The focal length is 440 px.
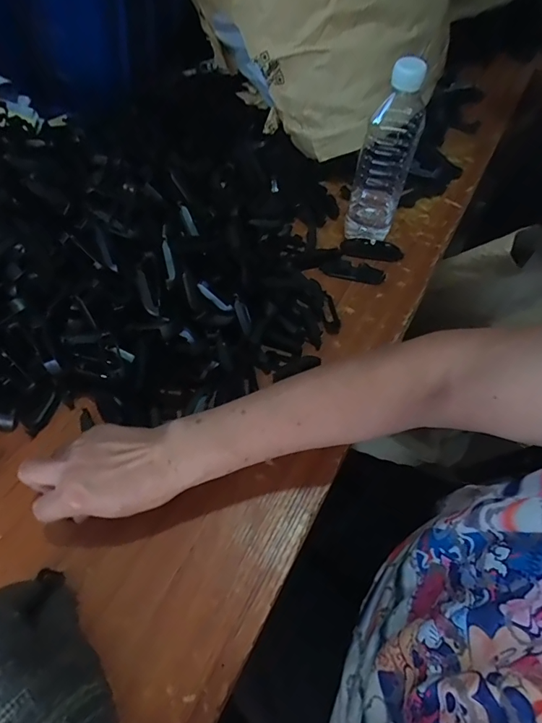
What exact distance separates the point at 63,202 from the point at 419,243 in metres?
0.45

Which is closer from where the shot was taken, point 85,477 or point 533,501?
point 533,501

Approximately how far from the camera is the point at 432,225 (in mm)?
635

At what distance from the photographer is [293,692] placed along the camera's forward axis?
16.67 inches

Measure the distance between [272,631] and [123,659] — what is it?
6.30 inches

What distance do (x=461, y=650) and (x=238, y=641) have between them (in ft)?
0.59

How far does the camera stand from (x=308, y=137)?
0.63 meters

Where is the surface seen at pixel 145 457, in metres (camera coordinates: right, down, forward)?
(-0.099, 0.075, 0.347)

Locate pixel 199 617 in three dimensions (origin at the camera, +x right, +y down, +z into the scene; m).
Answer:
(-0.061, 0.218, 0.374)

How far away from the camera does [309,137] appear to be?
2.052ft

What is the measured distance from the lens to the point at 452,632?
0.940 feet

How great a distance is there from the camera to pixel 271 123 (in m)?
0.60

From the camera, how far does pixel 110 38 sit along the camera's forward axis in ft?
2.00

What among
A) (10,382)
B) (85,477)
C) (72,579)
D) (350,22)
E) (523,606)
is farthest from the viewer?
(350,22)

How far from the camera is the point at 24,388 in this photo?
437 mm

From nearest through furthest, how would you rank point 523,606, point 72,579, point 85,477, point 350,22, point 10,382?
1. point 523,606
2. point 85,477
3. point 72,579
4. point 10,382
5. point 350,22

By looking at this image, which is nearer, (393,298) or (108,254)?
(108,254)

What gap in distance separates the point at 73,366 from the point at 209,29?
49.0 cm

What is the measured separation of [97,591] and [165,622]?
0.07m

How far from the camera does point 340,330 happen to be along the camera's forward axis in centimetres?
53.1

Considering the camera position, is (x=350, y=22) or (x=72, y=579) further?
(x=350, y=22)

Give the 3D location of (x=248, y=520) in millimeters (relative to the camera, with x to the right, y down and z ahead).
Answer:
(-21, 149, 411)

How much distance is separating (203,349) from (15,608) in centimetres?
26.7
